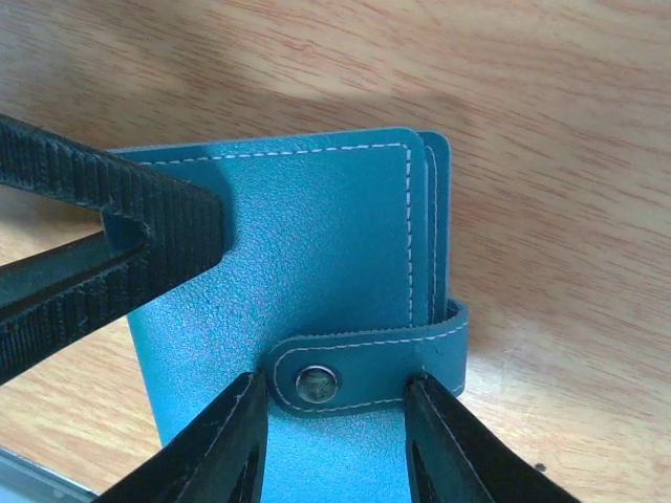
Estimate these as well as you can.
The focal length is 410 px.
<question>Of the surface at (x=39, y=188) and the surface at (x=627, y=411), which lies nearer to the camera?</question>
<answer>The surface at (x=39, y=188).</answer>
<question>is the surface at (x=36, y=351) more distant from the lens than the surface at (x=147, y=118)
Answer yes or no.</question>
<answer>No.</answer>
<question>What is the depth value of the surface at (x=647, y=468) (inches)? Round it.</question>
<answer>4 inches.</answer>
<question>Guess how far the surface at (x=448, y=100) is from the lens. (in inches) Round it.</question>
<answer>4 inches.</answer>
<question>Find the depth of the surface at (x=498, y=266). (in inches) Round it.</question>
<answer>4 inches.</answer>
